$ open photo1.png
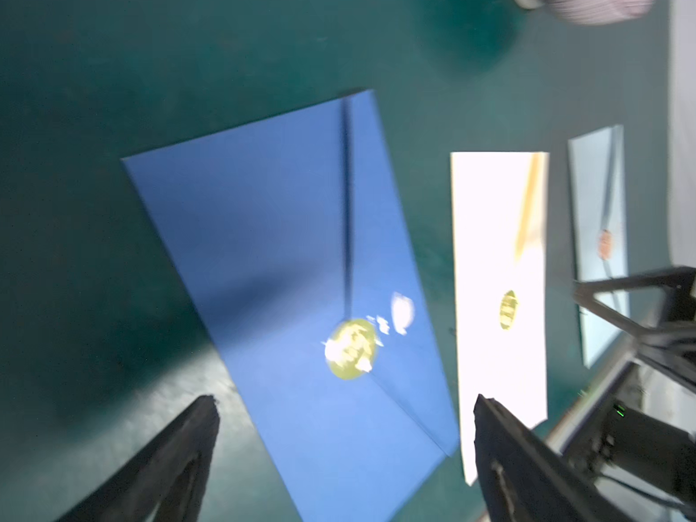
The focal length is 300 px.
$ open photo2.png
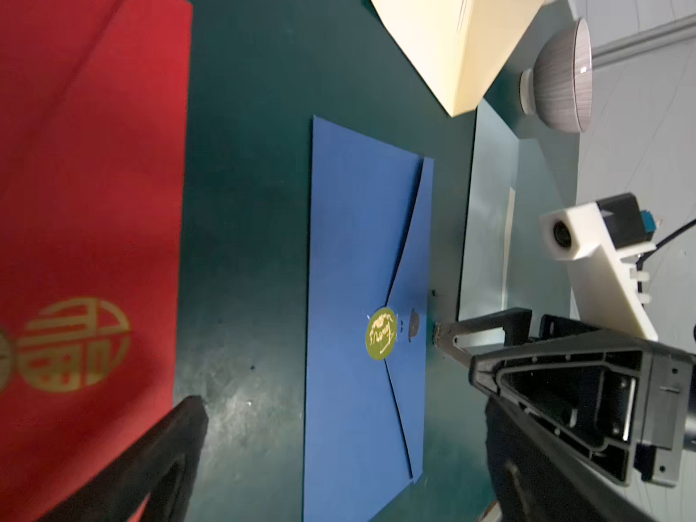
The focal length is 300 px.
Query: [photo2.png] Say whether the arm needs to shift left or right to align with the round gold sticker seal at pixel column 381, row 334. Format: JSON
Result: {"answer": "right"}
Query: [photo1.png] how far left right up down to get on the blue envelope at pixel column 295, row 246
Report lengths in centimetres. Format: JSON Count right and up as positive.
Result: {"right_cm": -2.4, "up_cm": 2.6}
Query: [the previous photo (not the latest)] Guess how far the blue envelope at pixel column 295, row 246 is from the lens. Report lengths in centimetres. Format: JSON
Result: {"answer_cm": 13.6}
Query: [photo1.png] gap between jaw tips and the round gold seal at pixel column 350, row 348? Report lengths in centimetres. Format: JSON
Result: {"answer_cm": 6.2}
